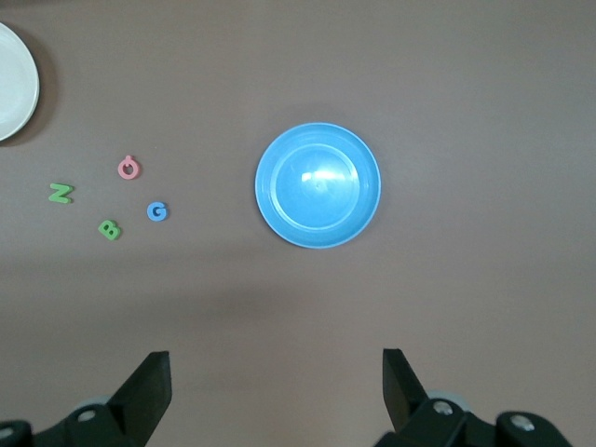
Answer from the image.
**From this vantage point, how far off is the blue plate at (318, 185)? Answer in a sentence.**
The blue plate at (318, 185) sits 58.6 cm from the camera.

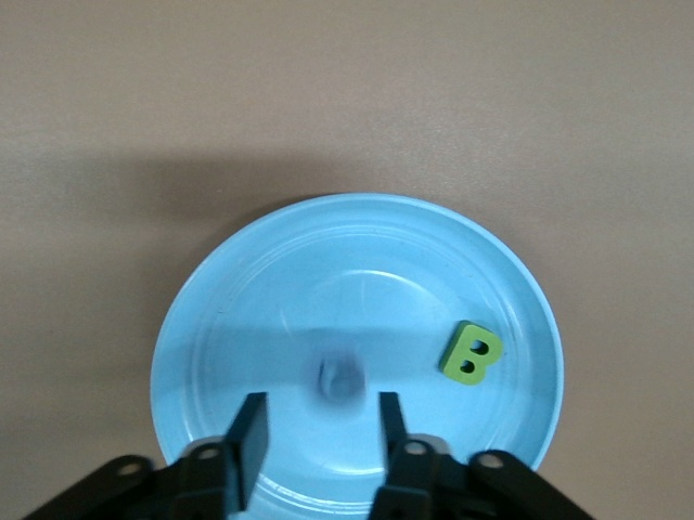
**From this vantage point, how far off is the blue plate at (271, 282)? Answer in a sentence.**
The blue plate at (271, 282) sits 20.1 cm from the camera.

